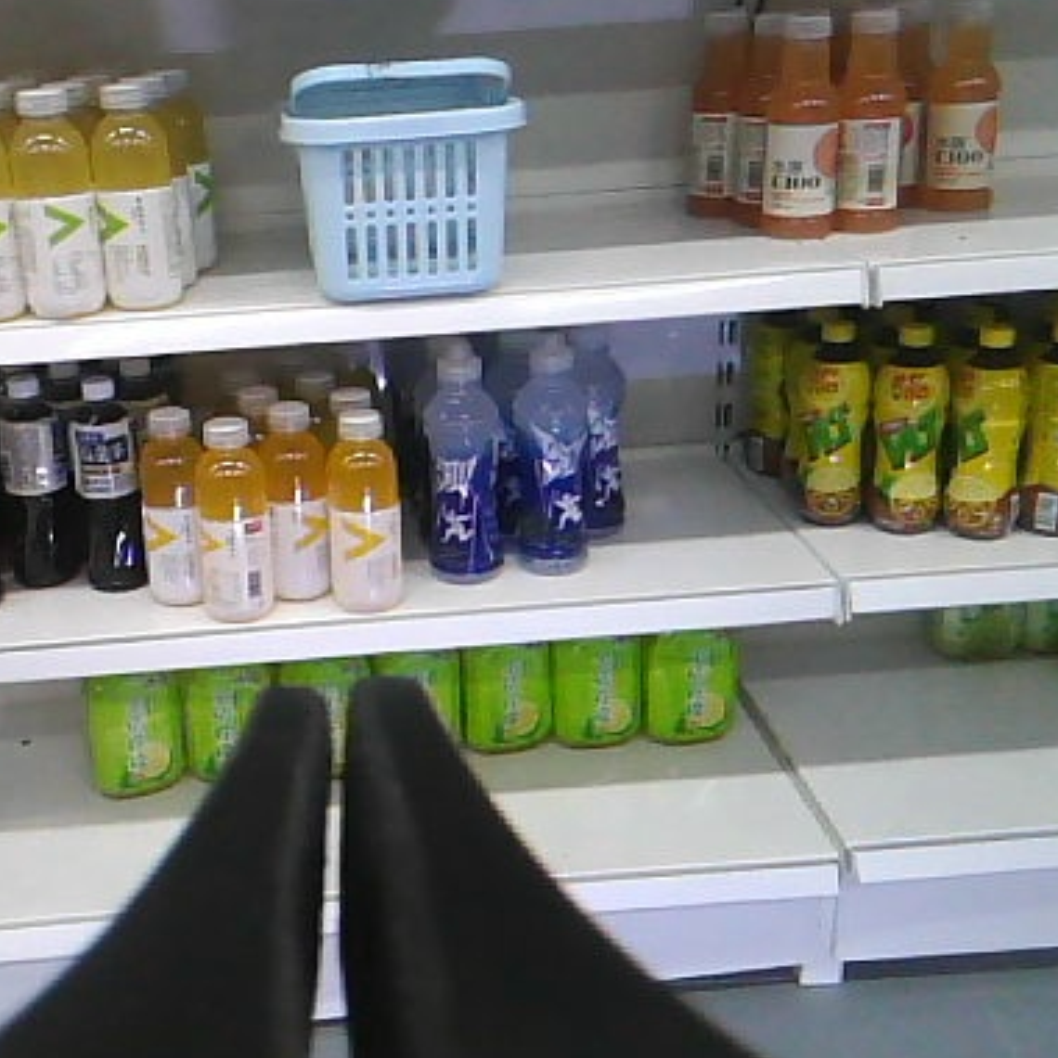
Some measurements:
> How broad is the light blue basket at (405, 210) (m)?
0.17m
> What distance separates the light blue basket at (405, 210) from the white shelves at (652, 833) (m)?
0.67m
